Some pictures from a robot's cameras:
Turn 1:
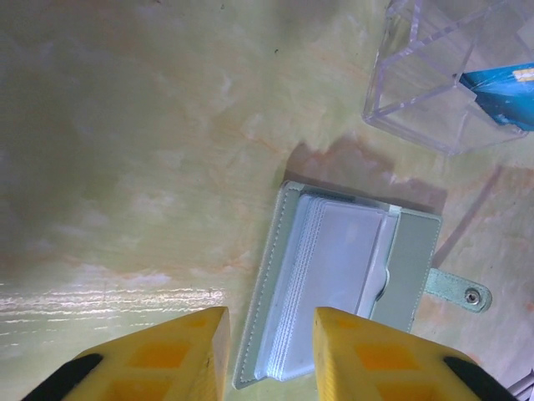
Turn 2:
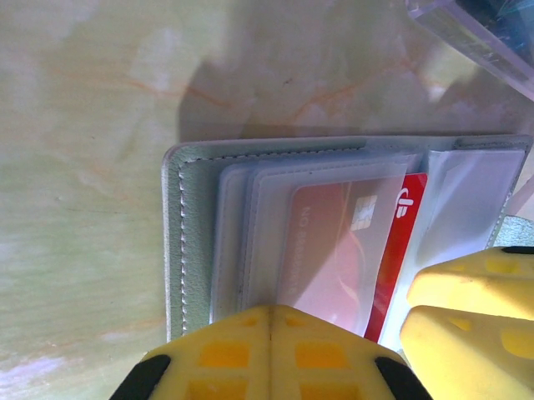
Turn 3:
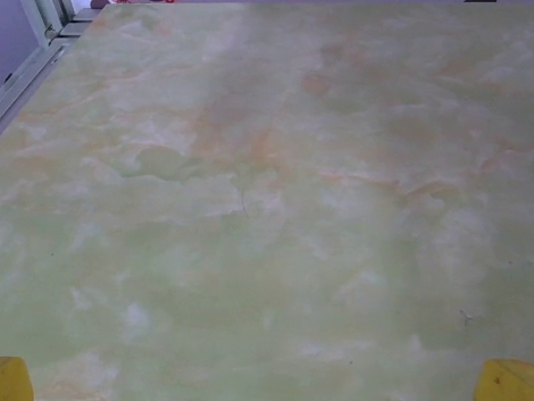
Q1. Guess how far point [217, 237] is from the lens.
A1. 21.8 cm

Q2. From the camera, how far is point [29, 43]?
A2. 42.9 cm

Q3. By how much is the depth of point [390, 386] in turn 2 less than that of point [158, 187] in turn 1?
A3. 6.8 cm

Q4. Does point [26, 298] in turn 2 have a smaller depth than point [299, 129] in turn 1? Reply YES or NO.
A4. YES

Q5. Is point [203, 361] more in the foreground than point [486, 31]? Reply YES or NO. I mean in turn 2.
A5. YES

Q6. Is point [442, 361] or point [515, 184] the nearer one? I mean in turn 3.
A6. point [442, 361]

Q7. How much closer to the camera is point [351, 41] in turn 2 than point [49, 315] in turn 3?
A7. 10.8 cm

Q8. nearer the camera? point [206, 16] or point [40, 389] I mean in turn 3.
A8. point [40, 389]

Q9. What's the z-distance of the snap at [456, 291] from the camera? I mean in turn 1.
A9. 24.7 cm

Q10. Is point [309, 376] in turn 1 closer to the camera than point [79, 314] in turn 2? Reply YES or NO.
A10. NO

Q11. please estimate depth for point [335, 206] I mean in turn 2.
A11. 9.0 cm

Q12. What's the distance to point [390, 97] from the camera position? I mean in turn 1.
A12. 18.9 cm

